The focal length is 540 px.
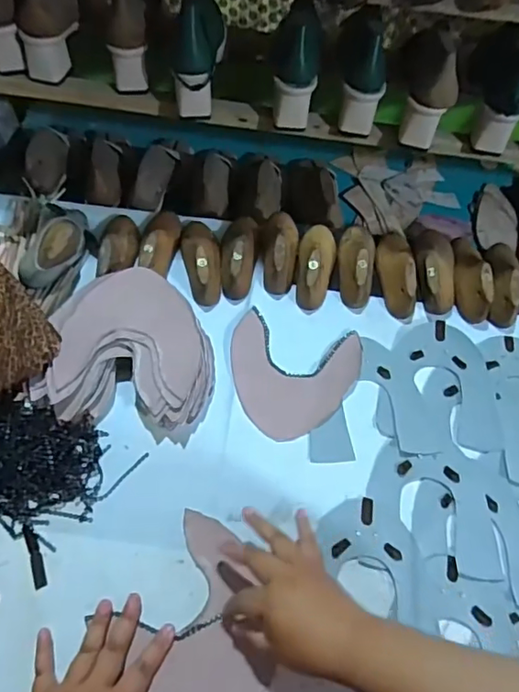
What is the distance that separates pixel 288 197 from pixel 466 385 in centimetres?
47.7

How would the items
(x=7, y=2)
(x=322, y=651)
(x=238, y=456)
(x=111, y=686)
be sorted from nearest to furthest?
(x=322, y=651) → (x=111, y=686) → (x=238, y=456) → (x=7, y=2)

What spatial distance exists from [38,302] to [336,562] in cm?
47.0

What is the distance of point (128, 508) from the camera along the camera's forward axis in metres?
0.59

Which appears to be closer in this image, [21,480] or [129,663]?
[129,663]

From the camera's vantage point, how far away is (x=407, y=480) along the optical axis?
628mm

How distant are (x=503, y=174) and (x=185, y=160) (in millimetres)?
636

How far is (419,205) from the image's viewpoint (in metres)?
1.04

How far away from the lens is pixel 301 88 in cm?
71.7

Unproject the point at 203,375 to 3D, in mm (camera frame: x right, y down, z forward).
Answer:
(-66, 35, 636)

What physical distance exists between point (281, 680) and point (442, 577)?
0.644ft

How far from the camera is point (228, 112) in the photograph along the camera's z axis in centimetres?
77.2

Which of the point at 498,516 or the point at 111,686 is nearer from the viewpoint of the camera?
the point at 111,686

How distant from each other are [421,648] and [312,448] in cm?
26.0

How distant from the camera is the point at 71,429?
61.8 centimetres

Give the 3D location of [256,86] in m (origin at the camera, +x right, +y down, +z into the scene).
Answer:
(-0.006, -0.456, 0.952)

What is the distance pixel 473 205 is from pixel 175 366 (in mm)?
720

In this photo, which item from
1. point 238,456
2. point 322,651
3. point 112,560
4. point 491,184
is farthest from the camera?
point 491,184

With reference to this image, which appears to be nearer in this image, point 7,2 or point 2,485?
point 2,485

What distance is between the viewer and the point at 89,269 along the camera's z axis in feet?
2.47

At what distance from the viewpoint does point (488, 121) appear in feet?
2.39

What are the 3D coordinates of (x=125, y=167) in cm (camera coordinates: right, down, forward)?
(-23.8, -31.6, 95.9)

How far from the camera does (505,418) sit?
0.67 m
